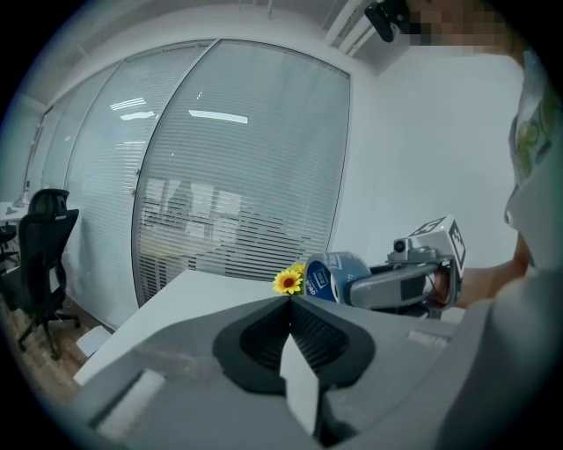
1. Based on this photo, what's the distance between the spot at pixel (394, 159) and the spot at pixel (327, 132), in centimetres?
approx. 38.9 centimetres
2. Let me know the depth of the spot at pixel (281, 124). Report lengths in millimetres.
approx. 592 millimetres
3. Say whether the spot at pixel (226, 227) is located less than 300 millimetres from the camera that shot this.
nope
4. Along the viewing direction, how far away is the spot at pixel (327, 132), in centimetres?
approx. 64.7 centimetres
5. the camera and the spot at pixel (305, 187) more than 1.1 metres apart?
nope
